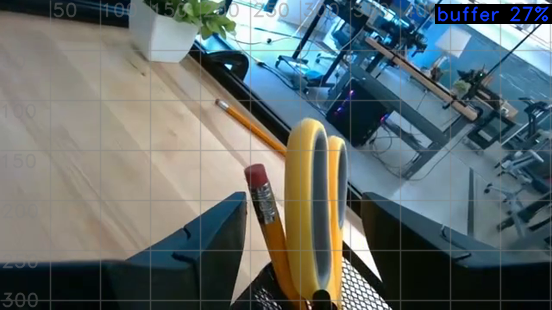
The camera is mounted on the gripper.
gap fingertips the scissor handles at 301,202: 2.3 cm
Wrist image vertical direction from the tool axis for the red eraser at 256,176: Up
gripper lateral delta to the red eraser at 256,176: Left: 1.9 cm
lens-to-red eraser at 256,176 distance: 8.9 cm
